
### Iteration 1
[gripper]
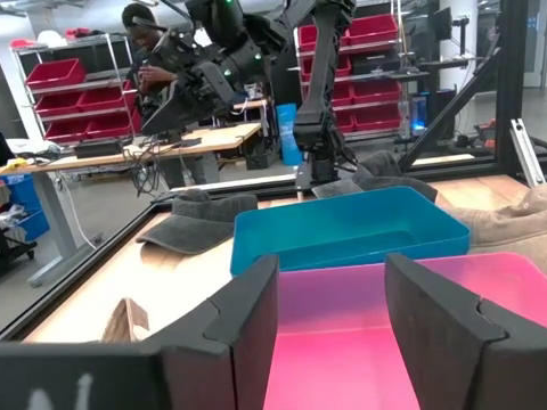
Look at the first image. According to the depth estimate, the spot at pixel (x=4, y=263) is 3.14 meters from the camera.
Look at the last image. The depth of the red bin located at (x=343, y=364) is 0.33 meters.

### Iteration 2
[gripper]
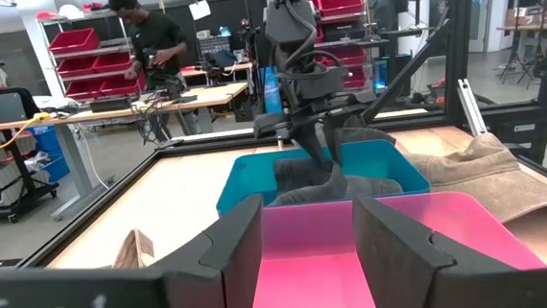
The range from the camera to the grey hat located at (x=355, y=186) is 0.42 meters.
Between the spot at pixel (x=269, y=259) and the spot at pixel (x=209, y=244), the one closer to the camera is the spot at pixel (x=209, y=244).

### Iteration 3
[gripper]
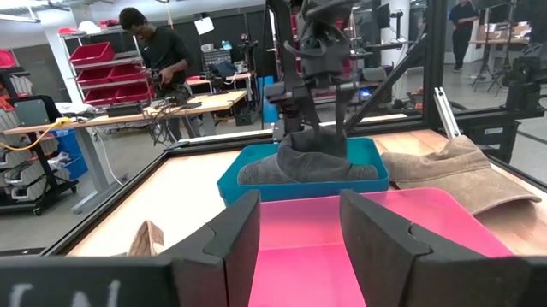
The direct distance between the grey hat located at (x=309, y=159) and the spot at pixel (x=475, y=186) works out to 0.23 meters.
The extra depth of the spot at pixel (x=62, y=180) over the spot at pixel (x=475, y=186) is 2.81 meters.
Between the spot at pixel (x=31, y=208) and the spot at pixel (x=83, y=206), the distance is 0.50 meters.
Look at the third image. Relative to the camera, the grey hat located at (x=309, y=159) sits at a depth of 0.43 meters.
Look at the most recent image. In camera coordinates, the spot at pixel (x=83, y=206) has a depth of 2.82 meters.
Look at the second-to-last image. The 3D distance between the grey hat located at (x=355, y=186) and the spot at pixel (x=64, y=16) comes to 5.33 meters.
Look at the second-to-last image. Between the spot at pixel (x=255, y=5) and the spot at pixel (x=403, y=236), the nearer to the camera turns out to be the spot at pixel (x=403, y=236).
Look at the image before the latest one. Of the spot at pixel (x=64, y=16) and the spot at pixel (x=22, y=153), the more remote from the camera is the spot at pixel (x=64, y=16).
